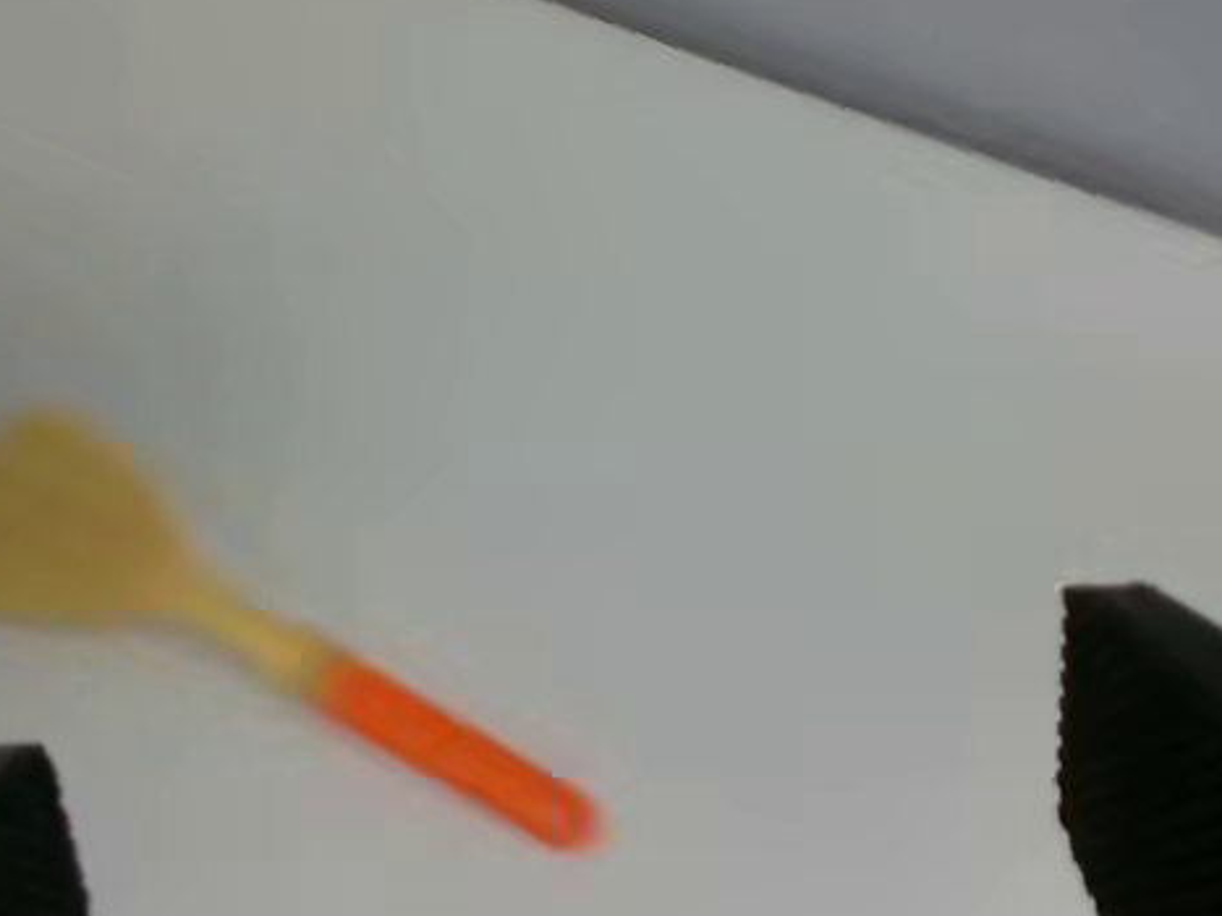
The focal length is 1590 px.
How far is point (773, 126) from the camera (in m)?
0.49
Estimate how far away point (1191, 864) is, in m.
0.10
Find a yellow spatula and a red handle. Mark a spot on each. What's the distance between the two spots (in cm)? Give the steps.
Yellow spatula: pixel (45, 529), depth ≈ 38.4 cm
Red handle: pixel (359, 694), depth ≈ 38.6 cm
Offset across the image ≈ 8.5 cm
Depth offset = 38.6 − 38.4 = 0.2 cm
Distance = √(offset across the image² + depth offset²) = √(8.5² + 0.2²) = 8.5 cm
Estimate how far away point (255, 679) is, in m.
0.39
